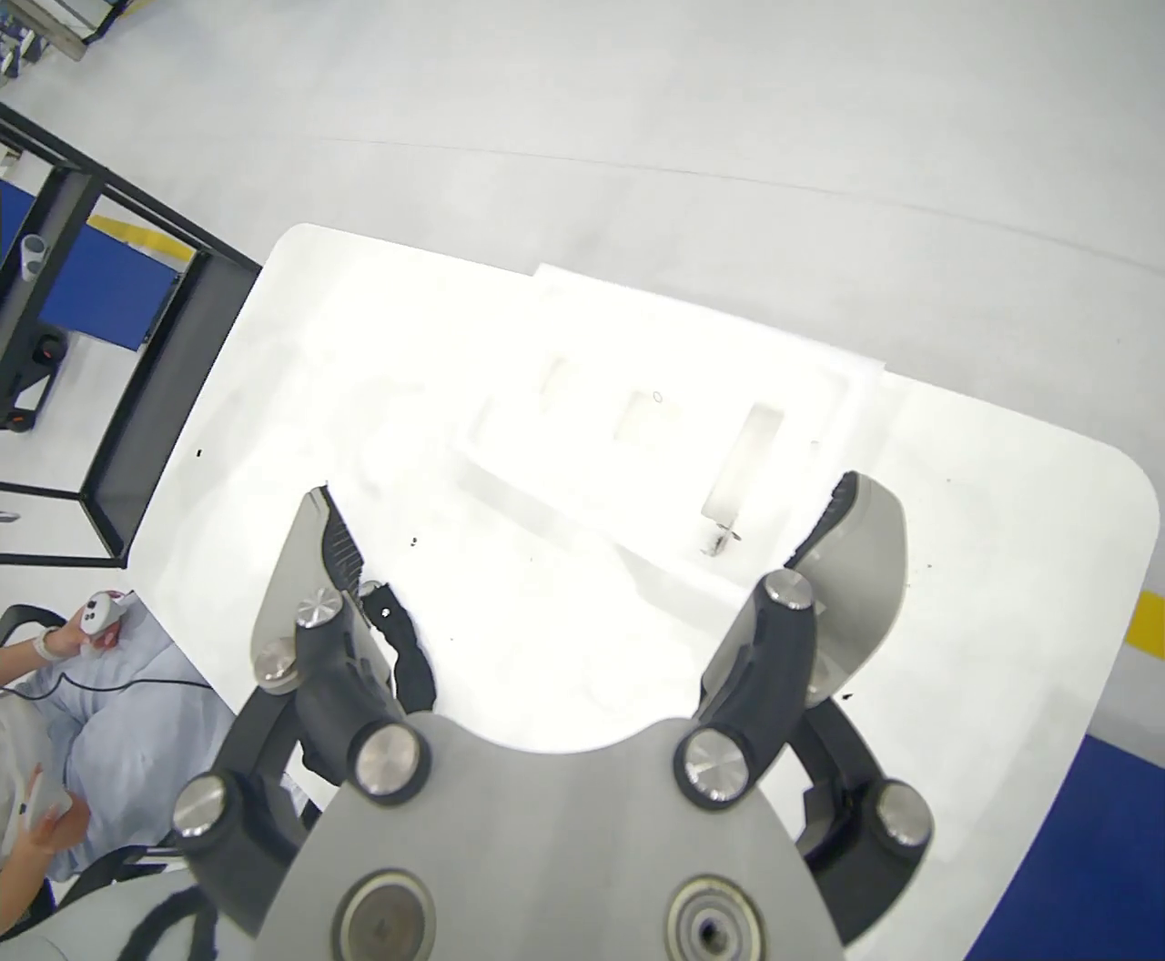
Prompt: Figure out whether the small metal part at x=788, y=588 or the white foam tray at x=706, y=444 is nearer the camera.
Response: small metal part

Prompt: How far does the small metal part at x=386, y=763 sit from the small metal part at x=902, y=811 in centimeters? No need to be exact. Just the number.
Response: 8

